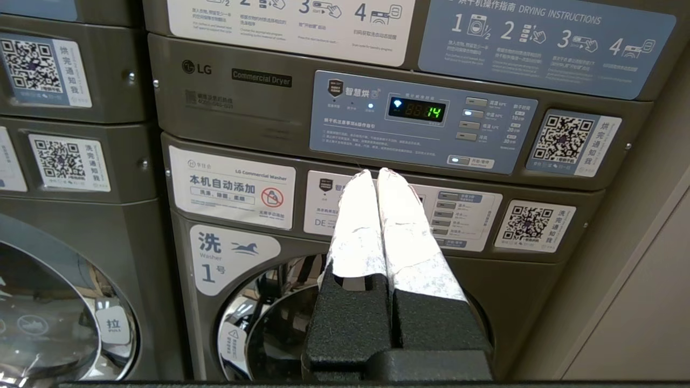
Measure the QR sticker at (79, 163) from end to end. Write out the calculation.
True span ≈ 9.7 cm
Edges: (36, 160), (105, 165)
Span in pixels = √((105 − 36)² + (165 − 160)²) = 69 px
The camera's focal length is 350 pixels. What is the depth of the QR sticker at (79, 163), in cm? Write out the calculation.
Depth = focal length × true span / span in pixels = 350 × 9.7 / 69 = 49.2 cm
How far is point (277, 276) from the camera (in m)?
0.574
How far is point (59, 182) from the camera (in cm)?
53.0
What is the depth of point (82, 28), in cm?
43.4
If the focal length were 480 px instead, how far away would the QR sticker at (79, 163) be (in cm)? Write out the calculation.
Depth = focal length × true span / span in pixels = 480 × 9.7 / 69 = 67.5 cm
